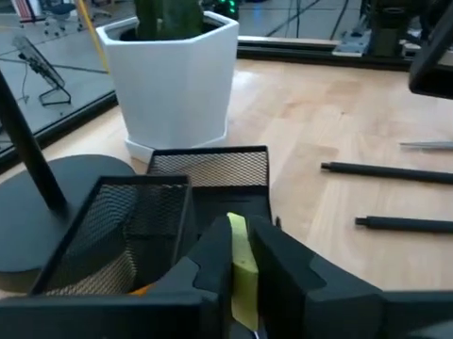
Q1. So is the organizer seen at (x=187, y=184) left of the fingers, or right of them?
A1. Left.

Q2. I need the approach-axis distance from the fingertips to the organizer seen at (x=187, y=184). Give it in cm.
A2. 5.2 cm.

